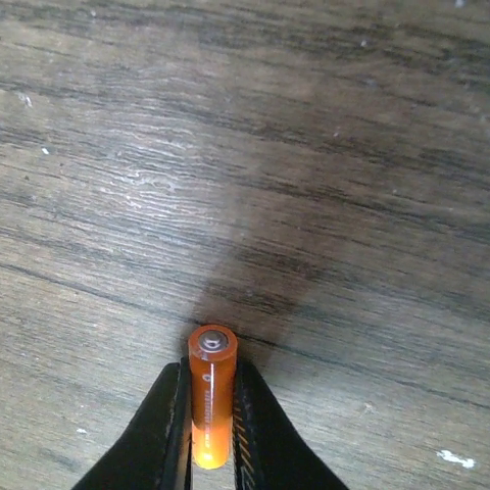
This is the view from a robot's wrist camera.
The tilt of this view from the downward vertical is 34°.
